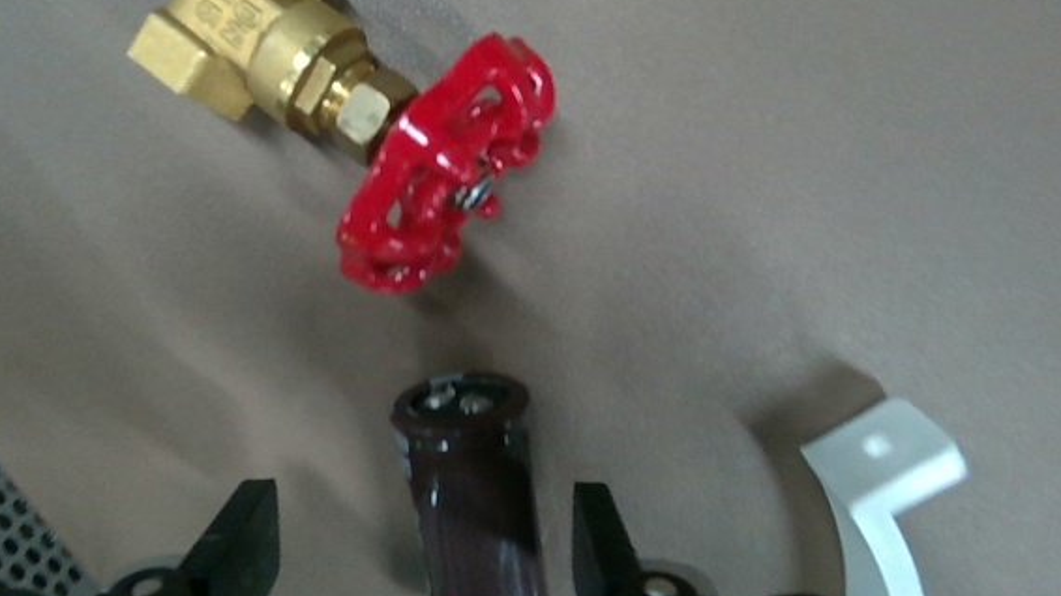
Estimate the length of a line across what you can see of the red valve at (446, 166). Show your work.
Physical size ≈ 4.9 cm
Edges: (366, 285), (527, 48)
Apparent size = √((527 − 366)² + (285 − 48)²) = 287 px
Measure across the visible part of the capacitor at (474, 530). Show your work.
Physical size ≈ 2.4 cm
Edges: (420, 537), (537, 524)
Apparent size = √((537 − 420)² + (537 − 524)²) = 118 px
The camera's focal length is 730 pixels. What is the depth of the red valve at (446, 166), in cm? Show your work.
Distance from the camera = focal length × physical size ÷ apparent size = 730 × 4.9 ÷ 287 = 12.5 cm
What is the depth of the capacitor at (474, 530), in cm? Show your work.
Distance from the camera = focal length × physical size ÷ apparent size = 730 × 2.4 ÷ 118 = 14.8 cm
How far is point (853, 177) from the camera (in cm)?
15.8
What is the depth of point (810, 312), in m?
0.17
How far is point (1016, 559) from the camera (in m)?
0.18
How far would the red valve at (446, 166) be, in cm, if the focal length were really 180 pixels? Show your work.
Distance from the camera = focal length × physical size ÷ apparent size = 180 × 4.9 ÷ 287 = 3.1 cm
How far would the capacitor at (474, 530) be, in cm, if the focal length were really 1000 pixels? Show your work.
Distance from the camera = focal length × physical size ÷ apparent size = 1000 × 2.4 ÷ 118 = 20.3 cm
